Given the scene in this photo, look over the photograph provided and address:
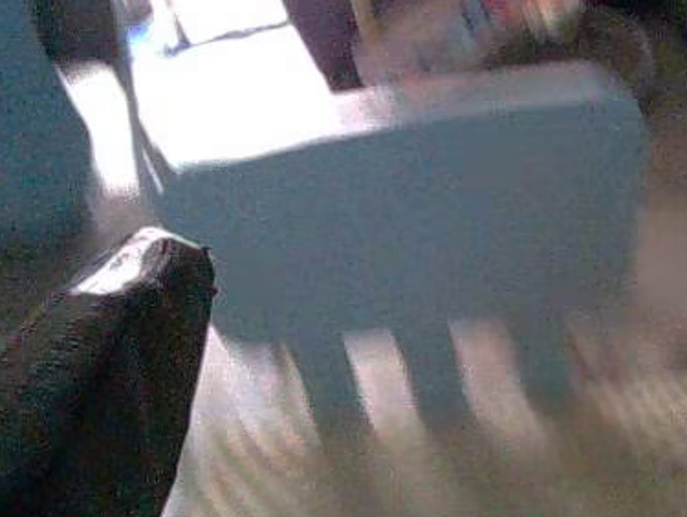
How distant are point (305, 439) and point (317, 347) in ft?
0.26

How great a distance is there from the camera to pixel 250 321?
23.57 inches

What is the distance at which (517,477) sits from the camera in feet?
1.72

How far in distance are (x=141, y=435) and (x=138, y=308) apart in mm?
13

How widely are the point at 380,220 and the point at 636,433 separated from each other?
243 millimetres

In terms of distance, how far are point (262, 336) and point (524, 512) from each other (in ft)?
0.78

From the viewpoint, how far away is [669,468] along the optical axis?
0.50 metres

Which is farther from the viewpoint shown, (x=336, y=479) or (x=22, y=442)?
(x=336, y=479)

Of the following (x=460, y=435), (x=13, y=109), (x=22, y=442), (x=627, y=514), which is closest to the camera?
(x=22, y=442)

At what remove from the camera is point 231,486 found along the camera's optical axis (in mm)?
596

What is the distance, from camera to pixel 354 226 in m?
0.55

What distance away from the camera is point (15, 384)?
0.222ft

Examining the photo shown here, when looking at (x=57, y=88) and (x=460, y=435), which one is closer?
(x=460, y=435)

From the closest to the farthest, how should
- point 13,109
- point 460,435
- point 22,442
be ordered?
point 22,442, point 460,435, point 13,109

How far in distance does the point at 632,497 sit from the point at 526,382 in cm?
12.9

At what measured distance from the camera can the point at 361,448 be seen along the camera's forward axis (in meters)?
0.59

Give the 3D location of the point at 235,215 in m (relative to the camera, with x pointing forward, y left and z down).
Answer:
(0.556, 0.079, -0.032)

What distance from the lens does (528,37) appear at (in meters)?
1.44

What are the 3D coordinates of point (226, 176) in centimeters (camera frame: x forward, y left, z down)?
(54.3, 8.4, -5.9)

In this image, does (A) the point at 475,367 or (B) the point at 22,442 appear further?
(A) the point at 475,367

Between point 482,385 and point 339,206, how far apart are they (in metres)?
0.21

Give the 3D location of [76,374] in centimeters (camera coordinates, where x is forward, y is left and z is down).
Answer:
(6.8, 2.4, 1.0)

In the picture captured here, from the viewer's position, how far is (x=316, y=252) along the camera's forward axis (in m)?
0.56
